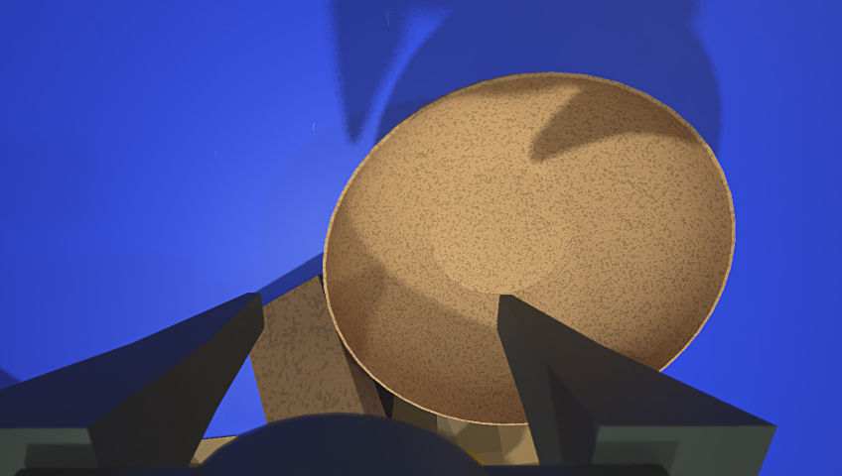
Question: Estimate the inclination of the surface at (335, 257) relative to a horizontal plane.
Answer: roughly 80 deg

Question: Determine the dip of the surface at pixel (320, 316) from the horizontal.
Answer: roughly 41 deg

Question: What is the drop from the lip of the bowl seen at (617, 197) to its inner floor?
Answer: roughly 53 mm

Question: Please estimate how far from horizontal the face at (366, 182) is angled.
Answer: roughly 59 deg

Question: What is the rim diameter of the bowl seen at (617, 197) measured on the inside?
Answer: roughly 166 mm

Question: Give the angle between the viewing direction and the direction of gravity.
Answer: roughly 26 deg

